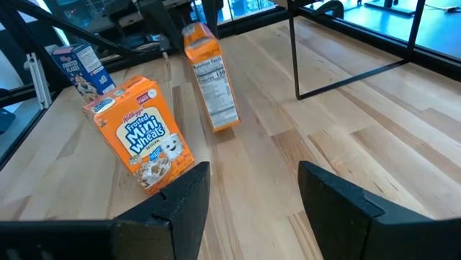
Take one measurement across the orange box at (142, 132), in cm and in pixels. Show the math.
True size ≈ 7.0 cm
Opposite edges: (116, 152), (170, 113)
Size in pixels = √((170 - 116)² + (152 - 113)²) = 67 px
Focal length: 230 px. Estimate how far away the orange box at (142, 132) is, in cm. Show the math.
Depth = focal length · true size / size in pixels = 230 · 7.0 / 67 = 24.0 cm
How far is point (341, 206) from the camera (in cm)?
7.0
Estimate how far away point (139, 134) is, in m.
0.253
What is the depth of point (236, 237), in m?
0.227
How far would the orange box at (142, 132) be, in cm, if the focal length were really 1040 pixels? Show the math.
Depth = focal length · true size / size in pixels = 1040 · 7.0 / 67 = 108.7 cm
